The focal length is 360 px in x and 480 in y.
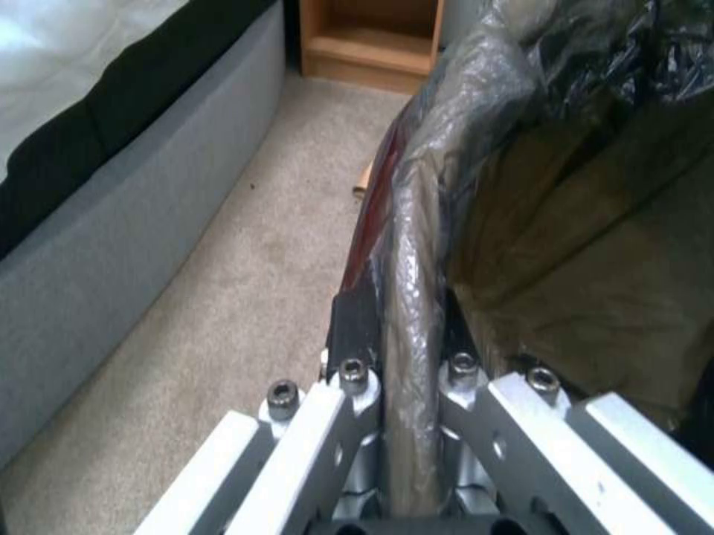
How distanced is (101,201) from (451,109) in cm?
51.2

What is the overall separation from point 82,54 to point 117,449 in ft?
1.213

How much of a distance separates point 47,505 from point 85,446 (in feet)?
0.193

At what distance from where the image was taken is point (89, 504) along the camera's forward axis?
44.6 centimetres

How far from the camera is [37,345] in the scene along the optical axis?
442 millimetres

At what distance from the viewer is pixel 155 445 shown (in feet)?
1.617

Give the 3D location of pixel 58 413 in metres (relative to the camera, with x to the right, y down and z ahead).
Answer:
(-0.412, 0.149, 0.502)

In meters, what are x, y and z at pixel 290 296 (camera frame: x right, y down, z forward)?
(-0.118, 0.036, 0.667)

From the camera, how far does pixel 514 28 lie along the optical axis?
0.146 m

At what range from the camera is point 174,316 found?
619 millimetres

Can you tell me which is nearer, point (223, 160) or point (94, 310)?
point (94, 310)

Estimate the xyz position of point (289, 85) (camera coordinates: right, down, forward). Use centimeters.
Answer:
(-20.2, -42.9, 112.1)

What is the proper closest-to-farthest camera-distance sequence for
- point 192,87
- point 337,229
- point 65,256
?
point 65,256, point 192,87, point 337,229

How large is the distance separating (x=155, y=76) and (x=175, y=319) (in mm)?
291

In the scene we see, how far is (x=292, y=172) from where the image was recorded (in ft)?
2.868

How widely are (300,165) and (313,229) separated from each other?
18.5 centimetres

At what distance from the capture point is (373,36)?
1.209 m

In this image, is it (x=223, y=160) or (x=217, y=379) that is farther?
(x=223, y=160)

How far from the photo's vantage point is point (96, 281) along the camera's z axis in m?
0.502

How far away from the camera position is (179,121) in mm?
607

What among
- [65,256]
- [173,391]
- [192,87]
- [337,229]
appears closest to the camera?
[65,256]

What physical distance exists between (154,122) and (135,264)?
172 mm

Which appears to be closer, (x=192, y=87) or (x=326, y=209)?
(x=192, y=87)
